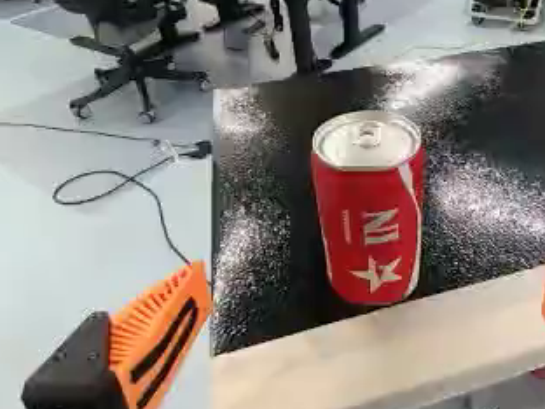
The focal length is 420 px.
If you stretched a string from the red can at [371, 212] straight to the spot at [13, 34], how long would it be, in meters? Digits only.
3.872
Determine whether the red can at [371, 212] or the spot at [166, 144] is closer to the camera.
red can at [371, 212]
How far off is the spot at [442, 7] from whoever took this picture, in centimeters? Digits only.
298.6
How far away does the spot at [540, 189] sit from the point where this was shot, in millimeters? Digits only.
293
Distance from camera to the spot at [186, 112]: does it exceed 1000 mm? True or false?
True.
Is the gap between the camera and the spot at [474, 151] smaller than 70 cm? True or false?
True.
